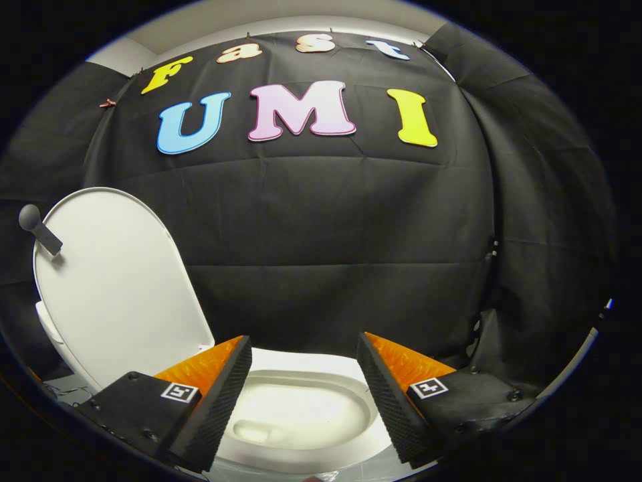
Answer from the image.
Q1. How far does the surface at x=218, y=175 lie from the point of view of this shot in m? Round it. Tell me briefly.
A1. 0.64 meters from the camera.

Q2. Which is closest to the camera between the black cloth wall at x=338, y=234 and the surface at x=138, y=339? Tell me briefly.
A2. Pretty sure it's the surface at x=138, y=339.

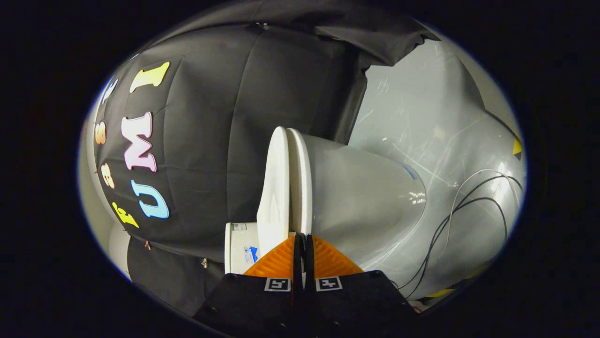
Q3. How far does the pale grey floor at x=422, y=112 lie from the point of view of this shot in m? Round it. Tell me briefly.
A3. 0.33 meters from the camera.

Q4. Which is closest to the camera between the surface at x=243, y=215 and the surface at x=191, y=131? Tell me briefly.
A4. Pretty sure it's the surface at x=191, y=131.

